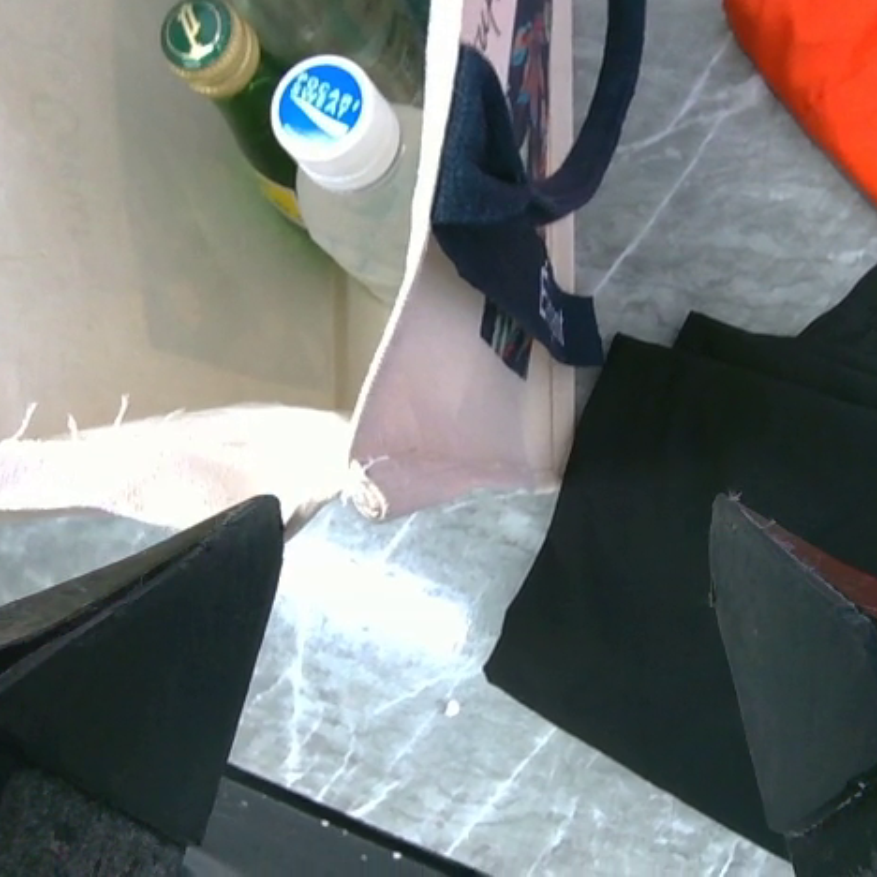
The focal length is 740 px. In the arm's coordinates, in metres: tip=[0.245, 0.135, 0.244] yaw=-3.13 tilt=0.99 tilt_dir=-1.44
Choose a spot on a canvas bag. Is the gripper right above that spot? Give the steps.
Canvas bag: pixel (118, 282)
Where the gripper would land: (594, 507)
Offset right in the picture: about -0.154 m
Offset up in the picture: about 0.080 m
Picture right, in the arm's axes = (cos(yaw), sin(yaw)) = (cos(-3.13), sin(-3.13)) = (-1.000, -0.012)
Picture up, in the arm's axes = (-sin(yaw), cos(yaw)) = (0.012, -1.000)
Move = offset right * picture right + offset up * picture up = -0.154 * (-1.000, -0.012) + 0.080 * (0.012, -1.000) = (0.155, -0.078) m
New position = tip + move = (0.245, 0.135) + (0.155, -0.078) = (0.400, 0.057) m
Distance to move = sqrt(0.155^2 + (-0.078)^2) = 0.174 m
Lined up (within 0.02 m)? 0.174 >= 0.02, so no
